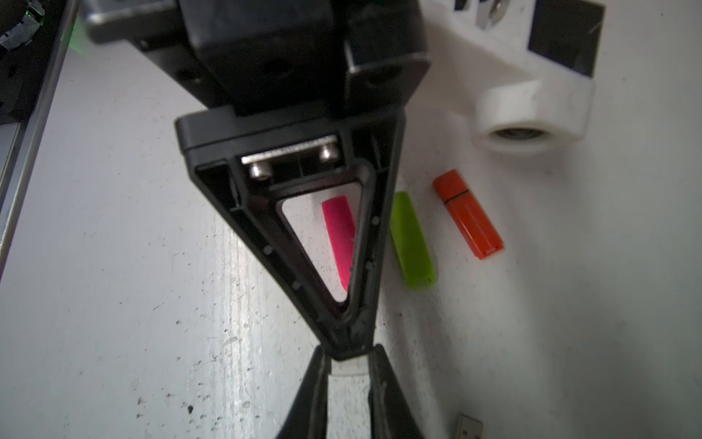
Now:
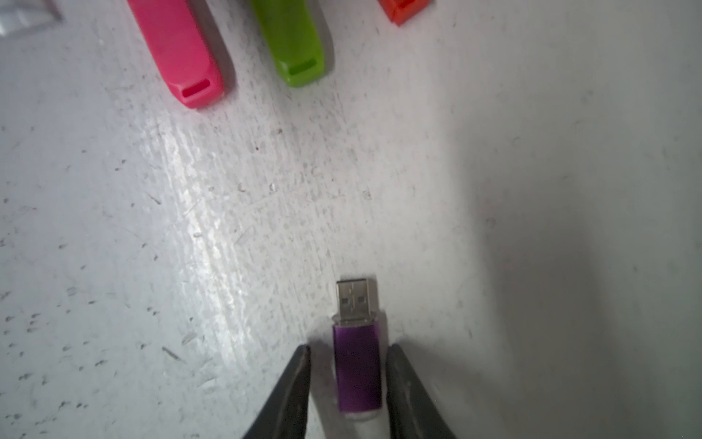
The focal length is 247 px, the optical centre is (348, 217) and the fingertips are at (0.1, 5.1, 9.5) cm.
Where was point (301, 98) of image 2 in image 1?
[415, 295]
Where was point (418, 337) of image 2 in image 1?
out of view
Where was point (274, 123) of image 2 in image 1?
[396, 308]
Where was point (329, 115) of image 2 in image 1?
[433, 309]
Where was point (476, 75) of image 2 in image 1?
[534, 298]
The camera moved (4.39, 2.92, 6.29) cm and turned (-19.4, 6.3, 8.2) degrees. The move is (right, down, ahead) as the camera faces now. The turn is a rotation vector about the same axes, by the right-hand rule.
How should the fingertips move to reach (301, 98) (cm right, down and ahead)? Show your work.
Same point in image 1: (415, 295)
Lens distortion: small, but non-square pixels can throw off triangulation
Estimated depth ≈ 9.5 cm
Right of the camera ≈ -1.8 cm
Down from the camera ≈ -4.3 cm
Offset = (right, down, depth) - fingertips = (-1.8, -4.3, 9.5) - (0.1, 5.1, 9.5) = (-1.9, -9.4, 0.0) cm
Would the fingertips close on that exact spot? no
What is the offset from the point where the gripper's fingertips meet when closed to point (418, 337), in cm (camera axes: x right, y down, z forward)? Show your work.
Same point in image 1: out of view, so can't triangulate
Estimated depth ≈ 9.9 cm
Right of the camera ≈ 2.8 cm
Down from the camera ≈ 4.5 cm
Offset = (right, down, depth) - fingertips = (2.8, 4.5, 9.9) - (0.1, 5.1, 9.5) = (2.7, -0.6, 0.4) cm
Would the fingertips close on that exact spot? maybe
